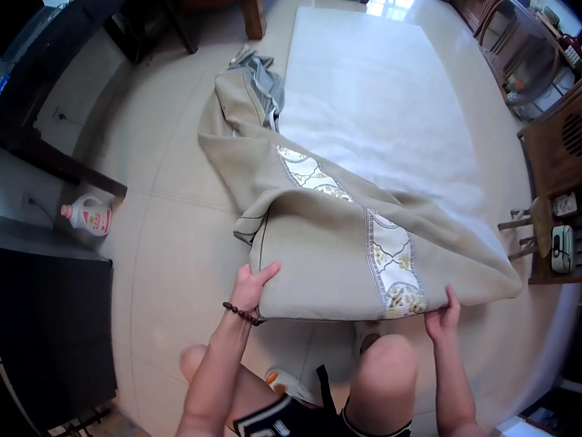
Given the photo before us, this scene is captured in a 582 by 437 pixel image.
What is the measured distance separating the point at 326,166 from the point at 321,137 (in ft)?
0.711

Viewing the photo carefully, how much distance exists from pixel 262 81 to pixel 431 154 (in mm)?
806

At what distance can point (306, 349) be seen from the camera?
0.704m

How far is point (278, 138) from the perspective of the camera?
727 millimetres

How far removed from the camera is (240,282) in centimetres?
38.6

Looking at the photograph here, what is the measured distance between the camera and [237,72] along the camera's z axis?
0.855 m

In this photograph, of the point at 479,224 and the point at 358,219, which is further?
the point at 479,224

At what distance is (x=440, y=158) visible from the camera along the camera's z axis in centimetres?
76.4

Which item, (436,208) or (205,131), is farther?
(205,131)

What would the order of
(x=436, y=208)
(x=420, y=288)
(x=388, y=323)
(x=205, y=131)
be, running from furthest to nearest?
(x=205, y=131), (x=388, y=323), (x=436, y=208), (x=420, y=288)

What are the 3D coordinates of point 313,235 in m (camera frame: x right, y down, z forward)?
(0.048, 0.038, 0.482)

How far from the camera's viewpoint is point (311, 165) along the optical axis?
0.651m

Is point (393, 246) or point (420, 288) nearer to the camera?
point (420, 288)

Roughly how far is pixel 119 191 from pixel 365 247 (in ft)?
3.591

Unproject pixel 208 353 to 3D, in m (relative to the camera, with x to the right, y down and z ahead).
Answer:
(-0.147, 0.236, 0.322)

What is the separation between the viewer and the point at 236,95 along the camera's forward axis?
0.854 metres

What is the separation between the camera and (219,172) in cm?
80.8

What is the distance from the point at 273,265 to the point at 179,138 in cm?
82.4

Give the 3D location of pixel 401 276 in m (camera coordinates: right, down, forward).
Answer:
(0.232, 0.124, 0.420)

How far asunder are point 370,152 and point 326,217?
17.57 inches

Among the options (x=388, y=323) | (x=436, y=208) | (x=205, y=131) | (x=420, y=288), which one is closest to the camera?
(x=420, y=288)

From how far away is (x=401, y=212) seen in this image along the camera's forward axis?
1.735 feet

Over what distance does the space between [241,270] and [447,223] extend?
551 mm
